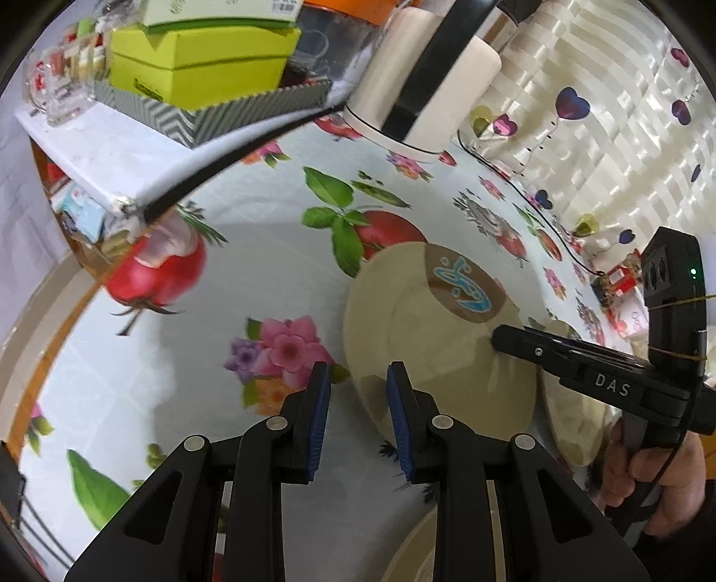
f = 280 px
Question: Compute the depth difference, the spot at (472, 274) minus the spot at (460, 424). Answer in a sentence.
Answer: Behind the spot at (460, 424), at a greater camera distance, sits the spot at (472, 274), by 11.9 centimeters.

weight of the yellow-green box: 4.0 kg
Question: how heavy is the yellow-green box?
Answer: the yellow-green box weighs 4.0 kg.

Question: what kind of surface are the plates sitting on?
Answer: they're on a table covered with a white cloth printed with vegetables and flowers.

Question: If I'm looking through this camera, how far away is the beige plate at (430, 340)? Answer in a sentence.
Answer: From the lens, the beige plate at (430, 340) is about 15.7 centimeters away.

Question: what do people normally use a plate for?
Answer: serving or eating food

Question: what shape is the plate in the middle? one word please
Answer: round

